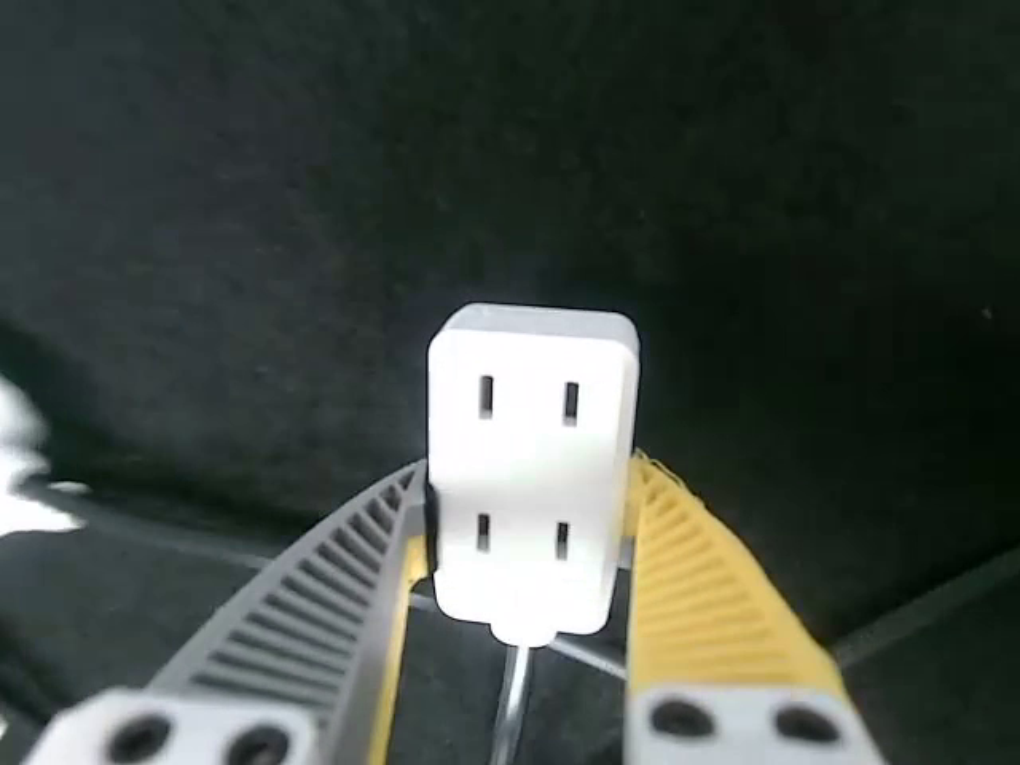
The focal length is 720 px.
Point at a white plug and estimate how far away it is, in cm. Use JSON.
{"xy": [533, 386], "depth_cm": 10.6}
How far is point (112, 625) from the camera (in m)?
0.167
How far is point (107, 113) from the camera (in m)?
0.144
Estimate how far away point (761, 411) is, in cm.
13.1
